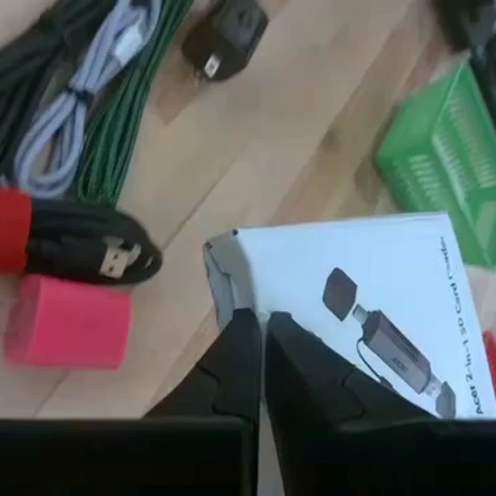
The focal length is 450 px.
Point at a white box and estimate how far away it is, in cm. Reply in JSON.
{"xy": [364, 276], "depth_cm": 14.0}
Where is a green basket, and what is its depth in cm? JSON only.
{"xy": [441, 159], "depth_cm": 33.6}
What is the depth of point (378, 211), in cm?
37.6
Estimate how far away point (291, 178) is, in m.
0.307
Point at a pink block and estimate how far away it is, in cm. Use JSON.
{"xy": [70, 316], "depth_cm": 16.8}
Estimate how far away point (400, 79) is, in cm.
41.9
